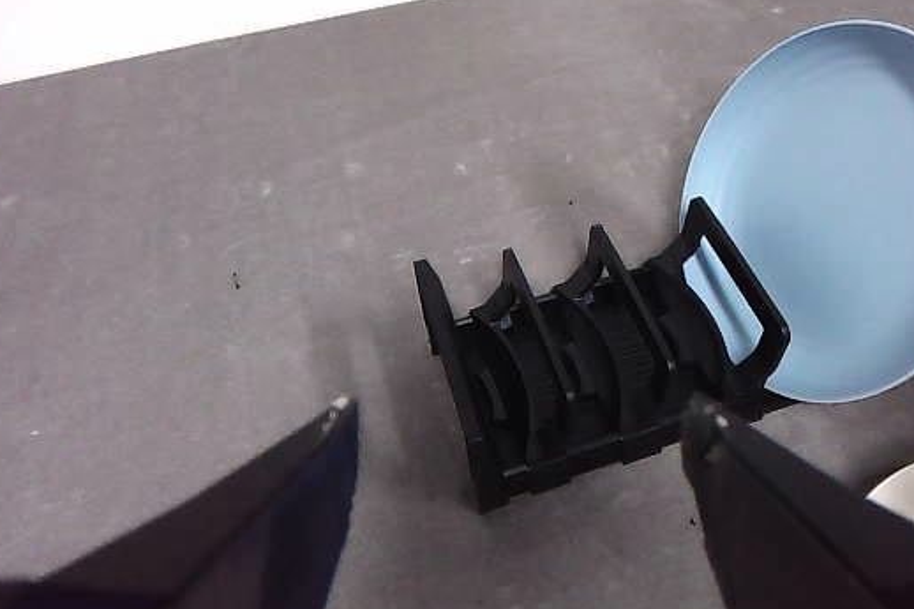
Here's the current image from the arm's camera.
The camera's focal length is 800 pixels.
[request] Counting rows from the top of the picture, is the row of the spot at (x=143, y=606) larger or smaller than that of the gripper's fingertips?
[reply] larger
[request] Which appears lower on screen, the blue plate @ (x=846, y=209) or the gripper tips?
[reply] the gripper tips
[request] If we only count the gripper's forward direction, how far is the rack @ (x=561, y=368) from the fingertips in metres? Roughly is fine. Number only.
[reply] 0.25
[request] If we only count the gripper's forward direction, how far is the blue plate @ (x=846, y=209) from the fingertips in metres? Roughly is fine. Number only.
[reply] 0.31
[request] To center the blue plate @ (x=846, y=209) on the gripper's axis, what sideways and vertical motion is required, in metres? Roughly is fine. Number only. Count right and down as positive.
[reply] +0.18, +0.06
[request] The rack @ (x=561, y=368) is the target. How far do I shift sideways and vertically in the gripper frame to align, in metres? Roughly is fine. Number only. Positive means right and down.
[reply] +0.02, +0.12
